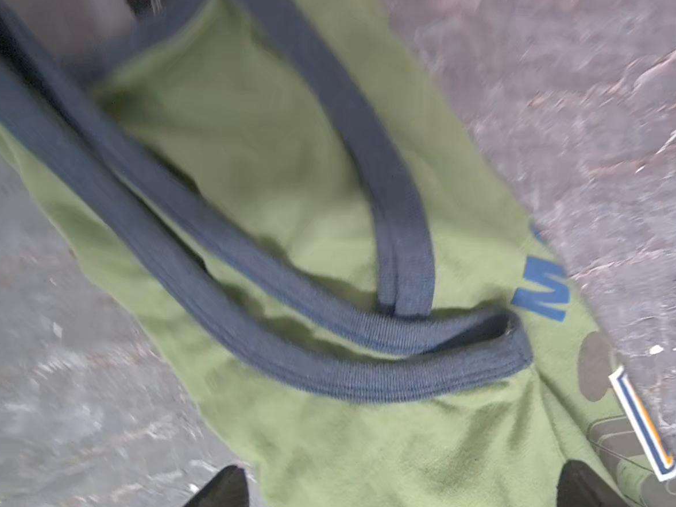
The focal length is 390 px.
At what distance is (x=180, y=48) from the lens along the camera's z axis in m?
0.20

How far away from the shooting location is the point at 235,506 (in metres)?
0.09

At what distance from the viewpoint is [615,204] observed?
7.24 inches

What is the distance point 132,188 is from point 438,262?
14.5 centimetres

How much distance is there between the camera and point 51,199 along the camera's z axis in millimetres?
201

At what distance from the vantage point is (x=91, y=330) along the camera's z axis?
20.0 centimetres

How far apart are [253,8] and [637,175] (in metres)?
0.21

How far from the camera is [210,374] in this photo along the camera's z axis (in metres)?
0.20

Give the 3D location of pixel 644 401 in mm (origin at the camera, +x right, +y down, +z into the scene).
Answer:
(167, 75, 181)

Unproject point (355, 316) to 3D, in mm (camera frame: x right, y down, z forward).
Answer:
(10, 29, 188)

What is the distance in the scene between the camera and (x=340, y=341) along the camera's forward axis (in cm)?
18.9

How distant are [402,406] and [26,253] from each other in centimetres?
18.5

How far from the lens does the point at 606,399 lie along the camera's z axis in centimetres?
18.2

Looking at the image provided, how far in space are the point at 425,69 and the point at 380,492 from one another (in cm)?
20.0

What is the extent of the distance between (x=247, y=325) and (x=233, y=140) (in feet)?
0.27

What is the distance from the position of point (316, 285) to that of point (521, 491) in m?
0.15

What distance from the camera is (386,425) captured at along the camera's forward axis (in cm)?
18.9

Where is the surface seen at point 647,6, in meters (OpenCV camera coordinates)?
(0.164, -0.123, 0.184)
